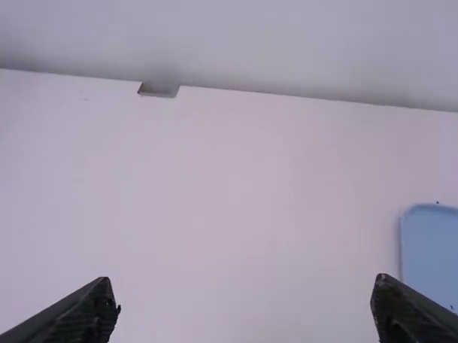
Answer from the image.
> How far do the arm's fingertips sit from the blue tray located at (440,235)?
roughly 13.2 inches
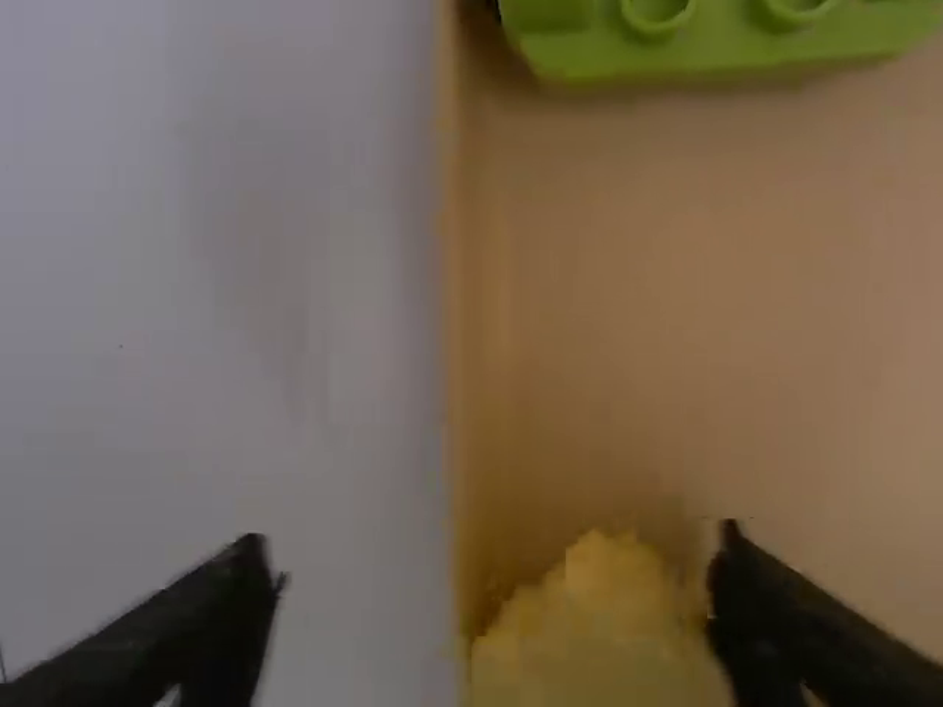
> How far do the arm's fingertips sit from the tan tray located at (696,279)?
roughly 2.4 inches
